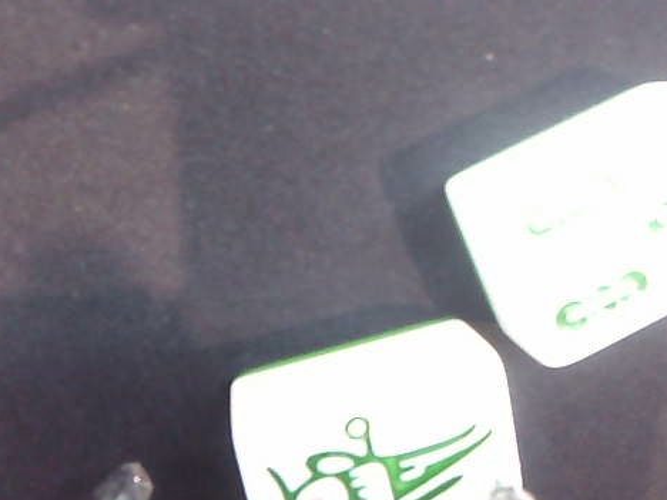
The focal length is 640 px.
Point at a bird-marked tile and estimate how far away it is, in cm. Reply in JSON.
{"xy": [375, 466], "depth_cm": 10.2}
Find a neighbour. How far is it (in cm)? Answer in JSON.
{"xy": [609, 217], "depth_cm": 10.2}
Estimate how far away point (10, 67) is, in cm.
9.8
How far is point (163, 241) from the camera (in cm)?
10.8
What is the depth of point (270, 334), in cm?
11.6
